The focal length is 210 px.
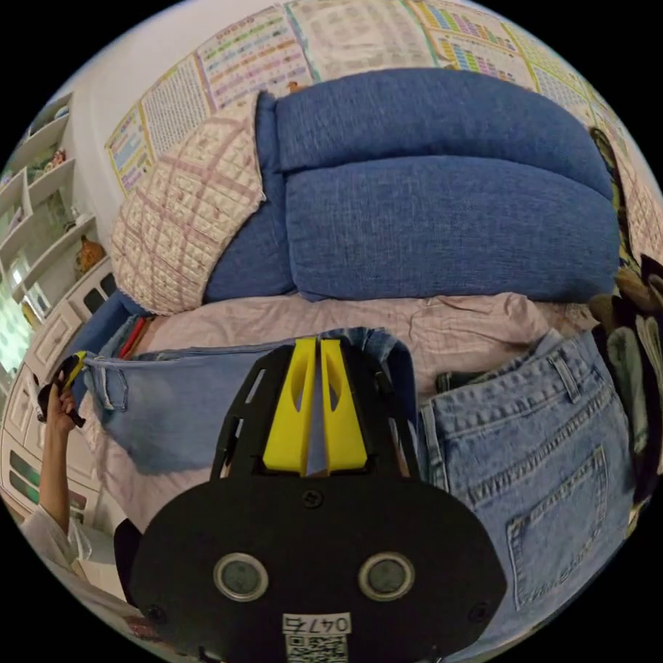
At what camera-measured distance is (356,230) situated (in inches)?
16.77

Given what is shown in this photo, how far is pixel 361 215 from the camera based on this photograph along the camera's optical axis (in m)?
0.41

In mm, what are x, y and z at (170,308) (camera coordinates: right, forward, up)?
(-717, 754, 113)

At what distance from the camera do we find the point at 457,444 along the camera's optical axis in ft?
0.63

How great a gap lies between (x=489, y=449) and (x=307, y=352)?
0.25 meters

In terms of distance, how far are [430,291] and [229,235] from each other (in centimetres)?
56.2

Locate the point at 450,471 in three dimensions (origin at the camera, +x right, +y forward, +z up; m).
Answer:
(0.137, 0.177, -0.157)

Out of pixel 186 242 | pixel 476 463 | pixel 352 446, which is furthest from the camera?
pixel 186 242

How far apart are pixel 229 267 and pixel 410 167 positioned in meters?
0.56

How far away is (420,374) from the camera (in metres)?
0.38

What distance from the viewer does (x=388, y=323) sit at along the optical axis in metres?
0.48

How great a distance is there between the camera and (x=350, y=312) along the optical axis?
0.54m

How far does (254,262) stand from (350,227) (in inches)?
12.35

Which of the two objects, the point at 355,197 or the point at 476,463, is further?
the point at 355,197

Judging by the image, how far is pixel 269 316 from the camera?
1.965 ft

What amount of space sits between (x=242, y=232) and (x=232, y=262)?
0.10 meters

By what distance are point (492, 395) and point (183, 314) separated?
986 millimetres

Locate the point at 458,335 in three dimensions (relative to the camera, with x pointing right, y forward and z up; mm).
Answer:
(283, 409, -5)

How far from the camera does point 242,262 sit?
0.58 meters

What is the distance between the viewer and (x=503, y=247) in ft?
1.12

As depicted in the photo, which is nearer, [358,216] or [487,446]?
[487,446]

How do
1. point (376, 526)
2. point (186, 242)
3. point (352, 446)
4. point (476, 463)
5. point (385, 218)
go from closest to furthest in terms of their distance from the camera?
1. point (376, 526)
2. point (352, 446)
3. point (476, 463)
4. point (385, 218)
5. point (186, 242)

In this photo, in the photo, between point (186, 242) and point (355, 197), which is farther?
point (186, 242)
